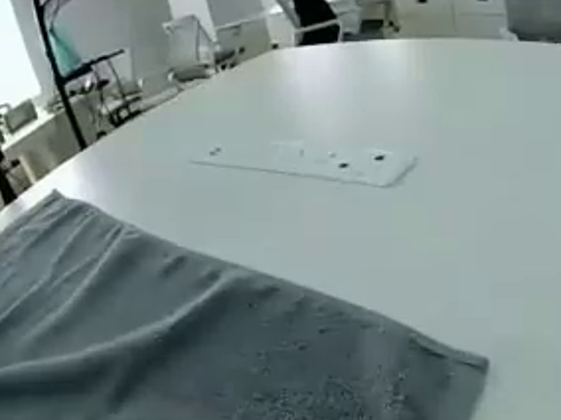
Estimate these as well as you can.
1. I want to know how far the white power strip at <307, 160> is from the camera.
42 cm
2. Could you estimate how far the towel at <139, 377> is from the camera?
23 cm
3. Depth reading at the spot at <259, 407>?
19 cm
4. I'd like the distance from the camera to the spot at <76, 265>.
38 cm
5. Camera-to-spot at <20, 417> range?
23 cm
